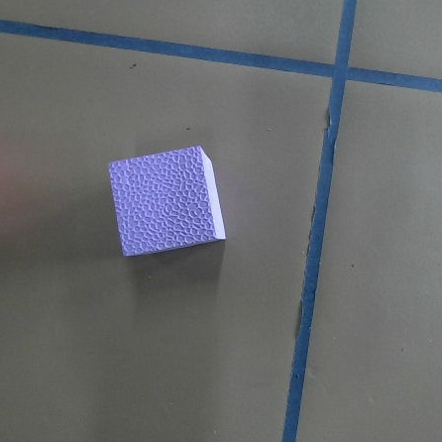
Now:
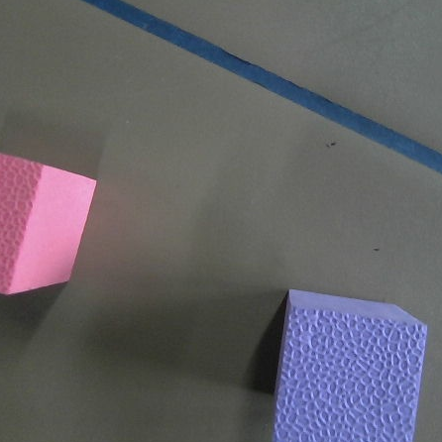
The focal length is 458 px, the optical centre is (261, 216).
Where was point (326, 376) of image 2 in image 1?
[145, 200]
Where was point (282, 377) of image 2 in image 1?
[117, 210]
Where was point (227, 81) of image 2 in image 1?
[45, 45]
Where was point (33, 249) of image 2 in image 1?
out of view
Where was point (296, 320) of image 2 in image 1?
[114, 171]
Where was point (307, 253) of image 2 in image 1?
[140, 147]
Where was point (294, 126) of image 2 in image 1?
[103, 61]
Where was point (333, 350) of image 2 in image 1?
[144, 182]
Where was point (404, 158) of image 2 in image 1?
[187, 59]
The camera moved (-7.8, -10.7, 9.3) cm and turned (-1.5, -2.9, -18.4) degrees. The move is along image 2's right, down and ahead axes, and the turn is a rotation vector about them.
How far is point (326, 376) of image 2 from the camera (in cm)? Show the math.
Same point in image 1: (145, 200)
Lens distortion: small
Corrected for the turn = (145, 200) rotated by (1.5, 2.9, 18.4) degrees = (181, 157)
Shift in y = 157 - 376 = -219 px
Pixels from centre = 157 - 216 = -59 px
Depth = (focal length * move down - pixels from centre * move ahead) / shift = (458 * (-10.7) - (-59) * 9.3) / (-219) = (-4900.6 - (-548.7)) / (-219) = -4351.9 / (-219) = 19.9 cm
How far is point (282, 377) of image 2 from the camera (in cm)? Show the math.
Same point in image 1: (117, 210)
Lens distortion: small
Corrected for the turn = (117, 210) rotated by (1.5, 2.9, 18.4) degrees = (152, 157)
Shift in y = 157 - 377 = -220 px
Pixels from centre = 157 - 216 = -59 px
Depth = (focal length * move down - pixels from centre * move ahead) / shift = (458 * (-10.7) - (-59) * 9.3) / (-220) = (-4900.6 - (-548.7)) / (-220) = -4351.9 / (-220) = 19.8 cm
